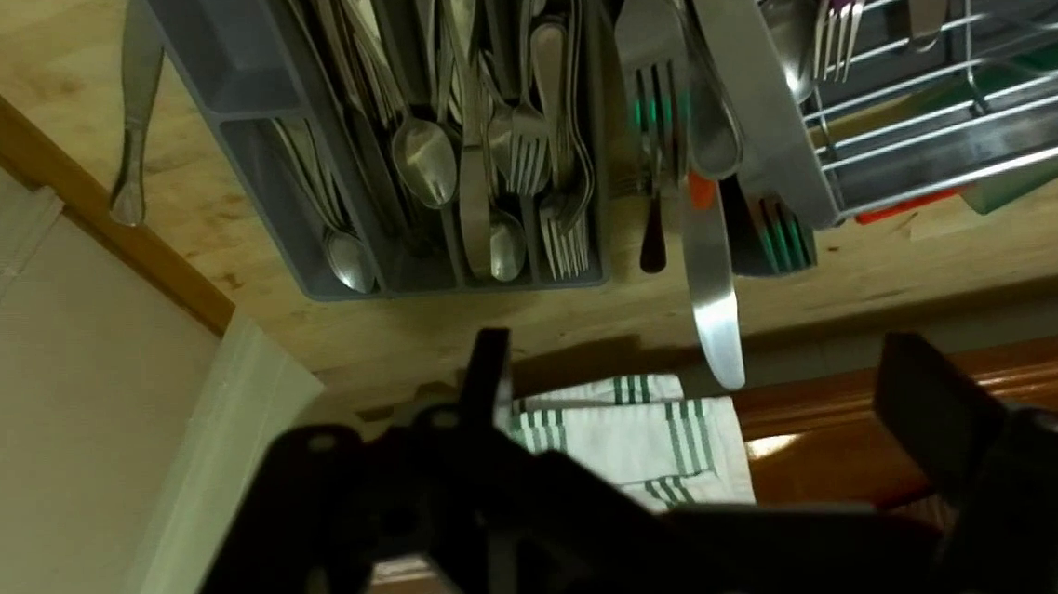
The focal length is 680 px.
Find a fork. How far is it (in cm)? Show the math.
Location: (650, 36)
Opposite edges: (621, 62), (686, 50)
Size in the image = √((686 - 621)² + (62 - 50)²) = 66 px
True size ≈ 2.5 cm
Depth = focal length × true size / size in the image = 680 × 2.5 / 66 = 25.8 cm
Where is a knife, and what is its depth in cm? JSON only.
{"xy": [141, 80], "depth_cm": 46.5}
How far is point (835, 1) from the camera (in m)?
0.34
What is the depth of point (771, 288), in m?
0.63
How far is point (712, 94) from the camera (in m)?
0.27
